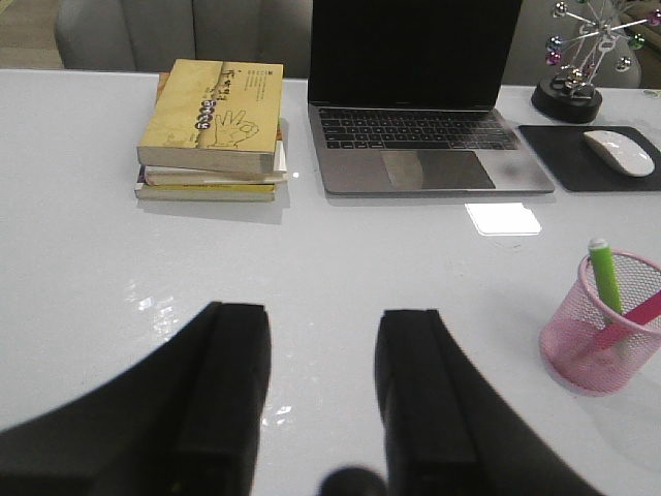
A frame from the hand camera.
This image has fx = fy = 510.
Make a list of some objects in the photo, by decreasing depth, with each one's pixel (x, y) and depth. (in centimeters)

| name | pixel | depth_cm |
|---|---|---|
| metal ball desk ornament | [571, 95] | 81.3 |
| laptop | [402, 95] | 77.3 |
| black mouse pad | [563, 150] | 75.3 |
| white computer mouse | [619, 151] | 72.2 |
| yellow book | [220, 116] | 59.3 |
| green marker | [603, 267] | 42.2 |
| pink mesh pen holder | [593, 347] | 41.9 |
| pink marker | [618, 331] | 39.5 |

